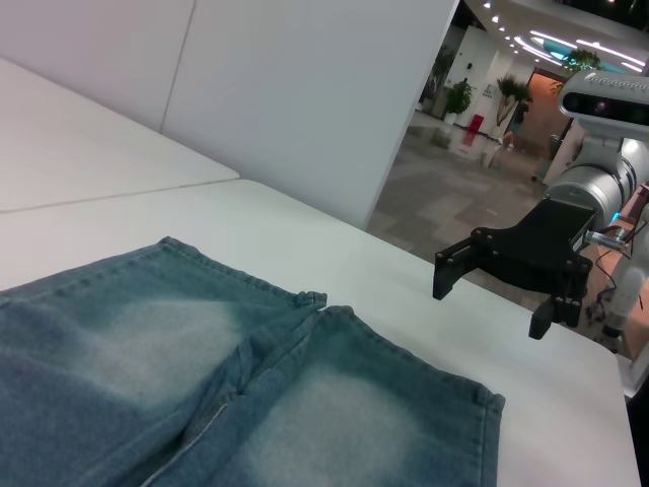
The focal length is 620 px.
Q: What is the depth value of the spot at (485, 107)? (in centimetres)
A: about 591.3 cm
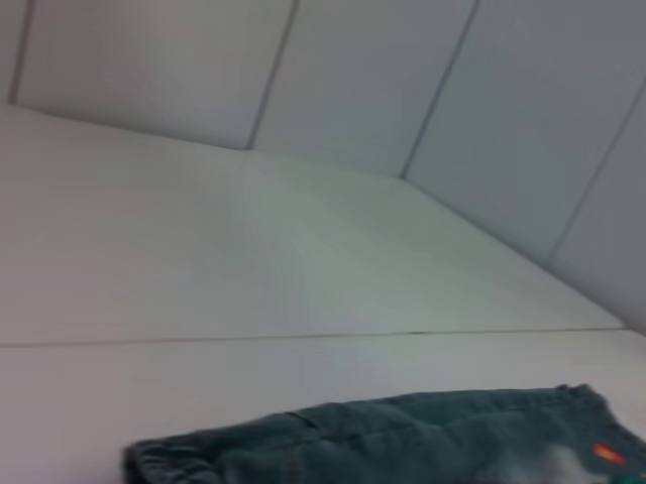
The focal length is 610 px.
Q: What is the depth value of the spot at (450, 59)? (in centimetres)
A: about 127.8 cm
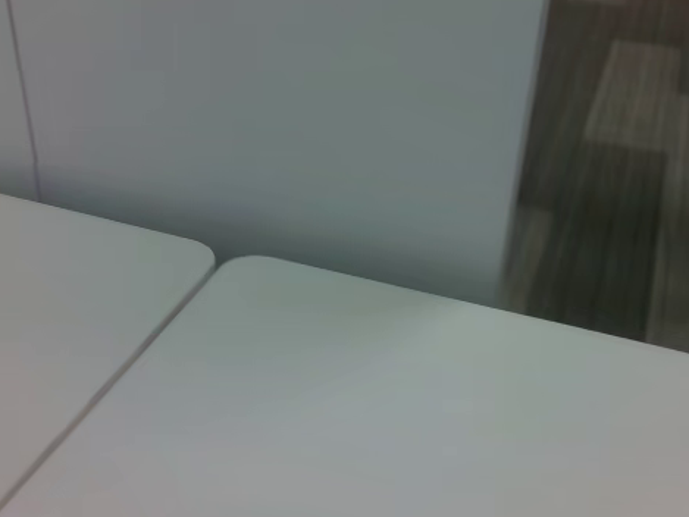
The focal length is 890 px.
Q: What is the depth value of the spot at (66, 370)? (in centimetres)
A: about 55.5 cm
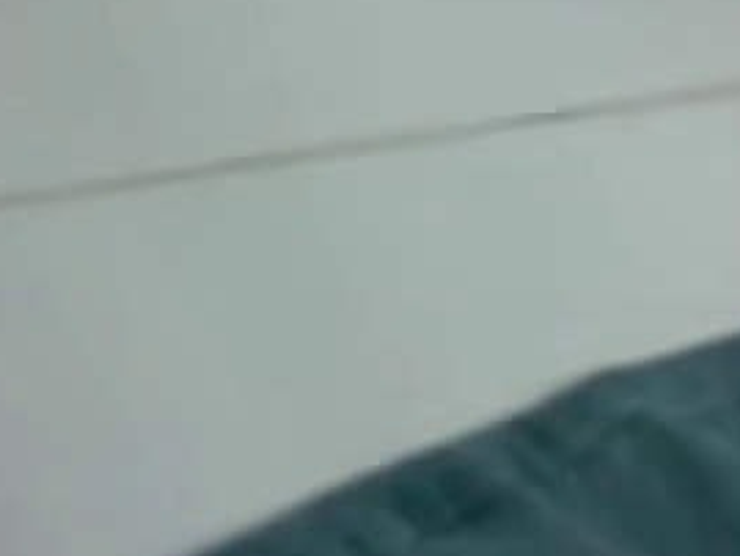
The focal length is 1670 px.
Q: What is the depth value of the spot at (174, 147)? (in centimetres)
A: about 49.1 cm
